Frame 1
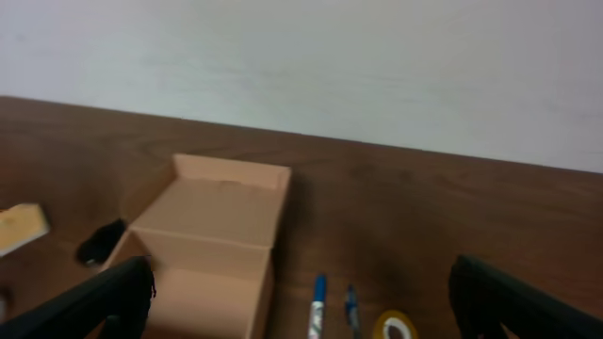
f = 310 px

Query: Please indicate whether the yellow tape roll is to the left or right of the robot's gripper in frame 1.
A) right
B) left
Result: A) right
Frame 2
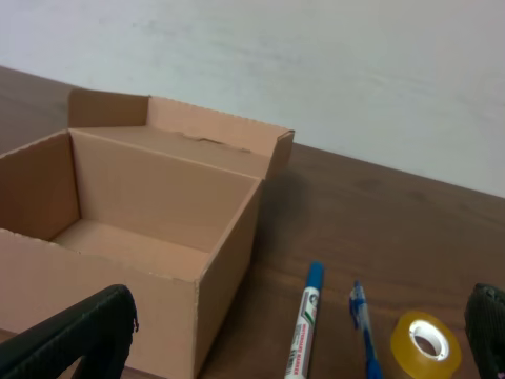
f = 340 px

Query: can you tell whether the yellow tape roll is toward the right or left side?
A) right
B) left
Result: A) right
